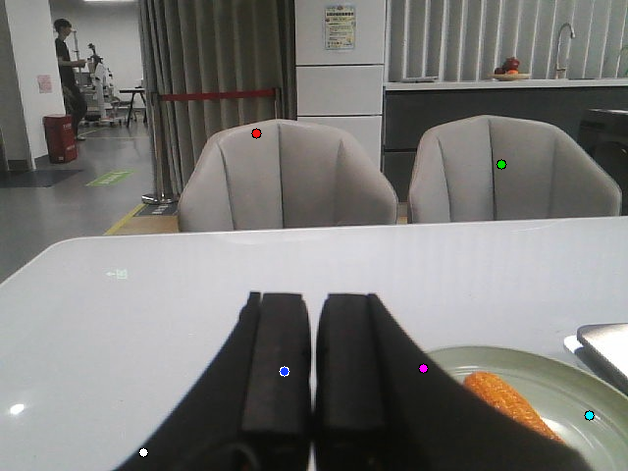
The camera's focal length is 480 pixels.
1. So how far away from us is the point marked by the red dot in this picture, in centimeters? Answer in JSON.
{"answer_cm": 115}
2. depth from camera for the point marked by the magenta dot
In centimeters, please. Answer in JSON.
{"answer_cm": 8}
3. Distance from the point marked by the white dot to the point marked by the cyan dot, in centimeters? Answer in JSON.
{"answer_cm": 42}
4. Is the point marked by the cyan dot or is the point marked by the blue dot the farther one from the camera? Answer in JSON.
{"answer": "point marked by the cyan dot"}
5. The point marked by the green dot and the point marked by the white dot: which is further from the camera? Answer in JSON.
{"answer": "point marked by the green dot"}
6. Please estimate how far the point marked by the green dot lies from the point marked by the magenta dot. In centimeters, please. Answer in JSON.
{"answer_cm": 122}
